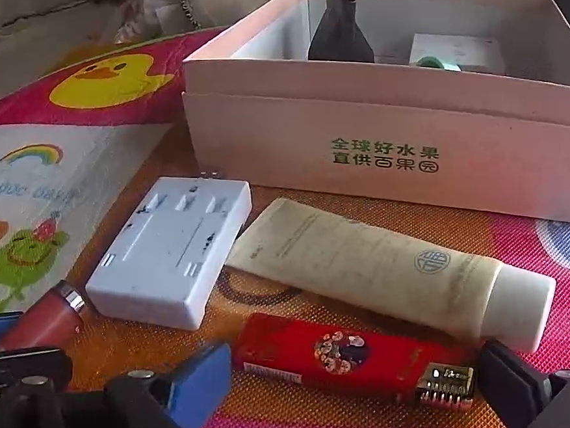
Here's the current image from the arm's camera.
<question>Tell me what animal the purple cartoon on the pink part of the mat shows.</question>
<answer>The cartoon animal on the pink part of the mat is a duck, but it's yellow rather than purple.</answer>
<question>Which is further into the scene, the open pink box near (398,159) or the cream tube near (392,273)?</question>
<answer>open pink box</answer>
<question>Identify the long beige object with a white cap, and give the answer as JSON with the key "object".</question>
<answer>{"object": "squeeze tube"}</answer>
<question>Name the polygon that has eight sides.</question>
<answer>A polygon with eight sides is called an octagon.</answer>
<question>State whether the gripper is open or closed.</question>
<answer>The gripper is open, with its jaws apart at the bottom of the view.</answer>
